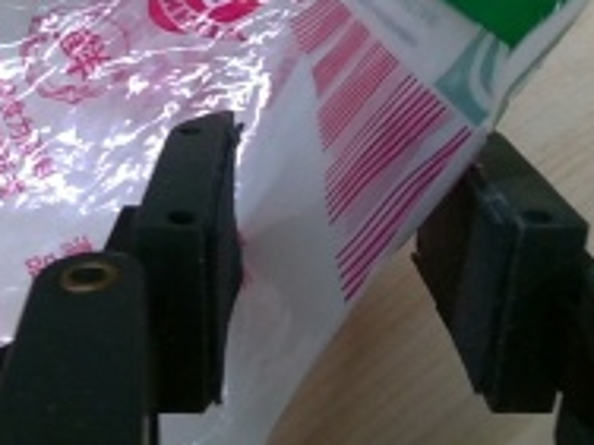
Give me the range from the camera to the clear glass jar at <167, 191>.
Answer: This photo doesn't show any clear glass jar.
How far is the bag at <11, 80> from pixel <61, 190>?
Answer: 2 centimeters.
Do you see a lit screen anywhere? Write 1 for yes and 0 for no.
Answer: 0
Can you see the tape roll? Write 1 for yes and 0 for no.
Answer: 0
